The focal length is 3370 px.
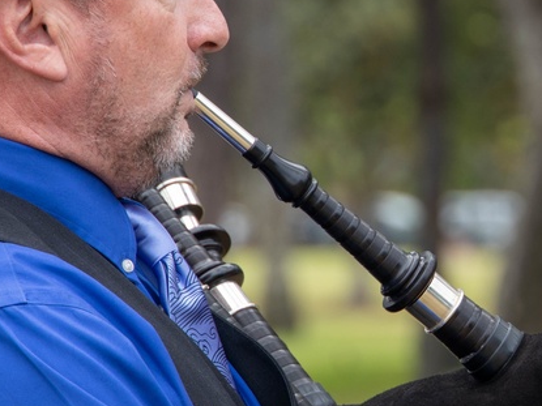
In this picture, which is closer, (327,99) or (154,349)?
(154,349)

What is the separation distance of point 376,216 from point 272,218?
2974 centimetres

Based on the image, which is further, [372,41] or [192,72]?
[372,41]

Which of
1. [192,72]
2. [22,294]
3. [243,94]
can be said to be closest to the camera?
[22,294]

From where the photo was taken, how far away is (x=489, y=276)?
2915 inches

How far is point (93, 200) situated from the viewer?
343cm

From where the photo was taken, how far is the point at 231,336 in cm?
376

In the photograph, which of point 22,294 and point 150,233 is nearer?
point 22,294

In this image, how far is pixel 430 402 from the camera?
3.95 m

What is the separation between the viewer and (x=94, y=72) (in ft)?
11.1

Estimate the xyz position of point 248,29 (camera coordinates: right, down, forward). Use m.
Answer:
(-0.33, -2.57, 49.79)

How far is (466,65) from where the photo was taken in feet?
192

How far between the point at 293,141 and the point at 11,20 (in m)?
56.7

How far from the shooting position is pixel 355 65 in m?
62.0

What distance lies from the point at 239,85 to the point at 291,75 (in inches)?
307

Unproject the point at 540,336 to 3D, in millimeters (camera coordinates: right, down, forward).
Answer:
(304, 150, 3798)

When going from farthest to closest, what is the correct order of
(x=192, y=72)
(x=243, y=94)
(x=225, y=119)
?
(x=243, y=94) > (x=225, y=119) > (x=192, y=72)

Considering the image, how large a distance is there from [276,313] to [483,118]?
1365cm

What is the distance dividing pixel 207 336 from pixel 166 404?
68cm

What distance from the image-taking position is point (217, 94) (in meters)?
12.2

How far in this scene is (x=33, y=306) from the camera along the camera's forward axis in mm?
2965

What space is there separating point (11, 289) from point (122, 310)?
0.66 feet

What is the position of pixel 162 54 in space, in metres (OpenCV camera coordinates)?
(-0.11, -0.15, 3.43)
